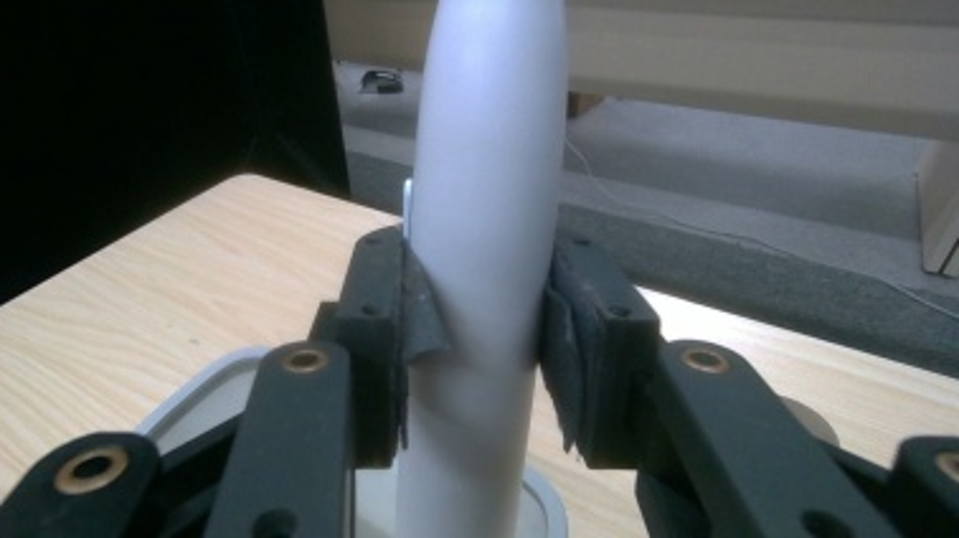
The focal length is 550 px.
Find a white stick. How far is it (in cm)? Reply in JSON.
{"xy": [493, 92], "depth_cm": 8.6}
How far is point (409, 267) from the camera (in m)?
0.09
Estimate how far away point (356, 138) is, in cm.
204.1
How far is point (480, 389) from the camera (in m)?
0.09
